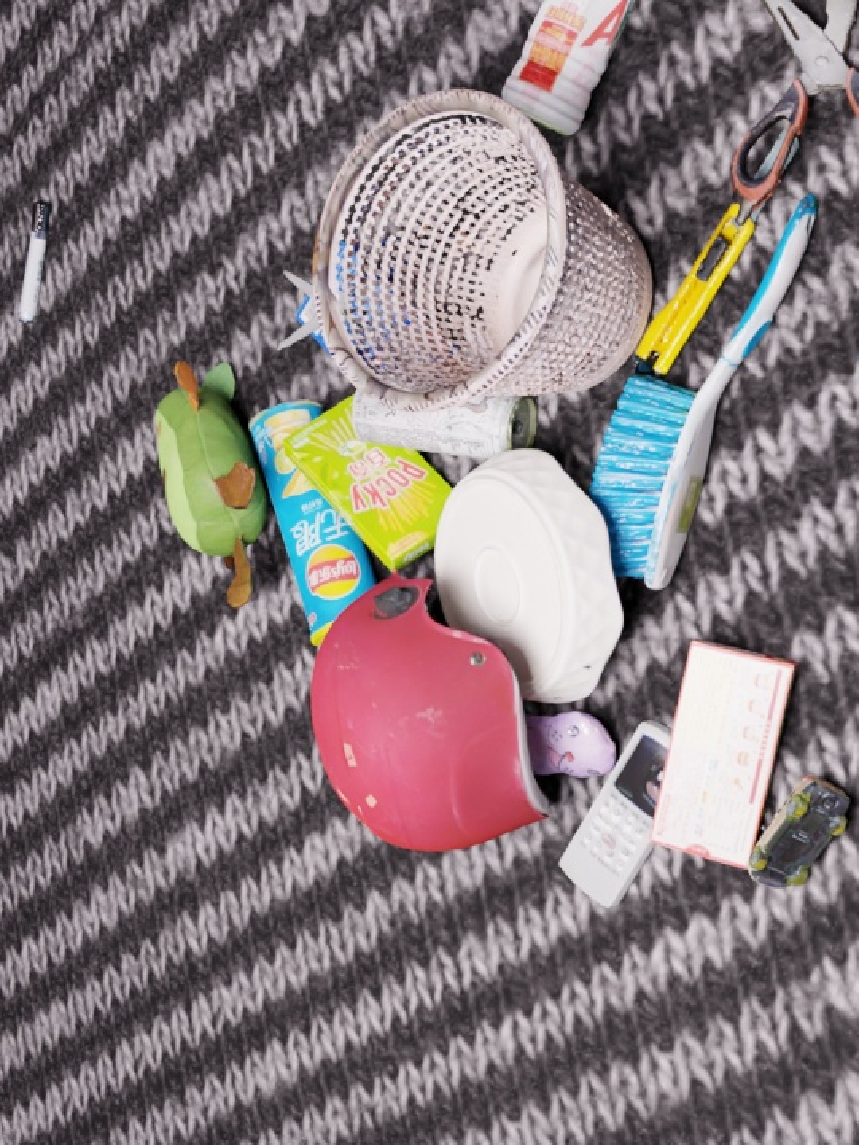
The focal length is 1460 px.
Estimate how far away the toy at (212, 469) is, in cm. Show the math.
Edge pixels: (179, 360), (244, 603)
Real size parallel to the image plane ≈ 22.9 cm
Apparent size = √((244 − 179)² + (603 − 360)²) = 252 px
Depth = focal length × real size / apparent size = 1460 × 22.9 / 252 = 132.7 cm
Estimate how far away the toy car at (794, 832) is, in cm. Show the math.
Edge pixels: (837, 786), (763, 885)
Real size parallel to the image plane ≈ 8.8 cm
Apparent size = √((837 − 763)² + (885 − 786)²) = 124 px
Depth = focal length × real size / apparent size = 1460 × 8.8 / 124 = 103.6 cm
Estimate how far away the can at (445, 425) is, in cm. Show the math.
Edge pixels: (352, 424), (537, 430)
Real size parallel to the image plane ≈ 15.2 cm
Apparent size = √((537 − 352)² + (430 − 424)²) = 185 px
Depth = focal length × real size / apparent size = 1460 × 15.2 / 185 = 120.0 cm
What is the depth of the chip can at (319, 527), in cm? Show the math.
Edge pixels: (279, 403), (341, 612)
Real size parallel to the image plane ≈ 19.4 cm
Apparent size = √((341 − 279)² + (612 − 403)²) = 218 px
Depth = focal length × real size / apparent size = 1460 × 19.4 / 218 = 129.9 cm
